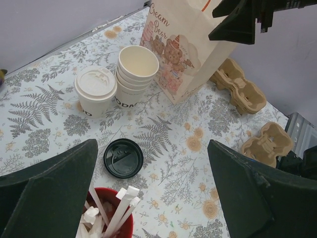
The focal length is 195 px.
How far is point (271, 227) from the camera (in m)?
0.07
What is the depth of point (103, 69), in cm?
42.5
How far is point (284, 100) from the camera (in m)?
0.74
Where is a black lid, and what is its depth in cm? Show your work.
Pixel: (123, 157)
Opposite edges: (103, 158), (143, 158)
Size in pixels = 143 - 103 = 40 px
True size: about 9.3 cm
Depth = focal length * true size / size in pixels = 195 * 9.3 / 40 = 45.3 cm
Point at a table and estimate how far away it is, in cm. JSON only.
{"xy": [164, 164], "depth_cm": 49.7}
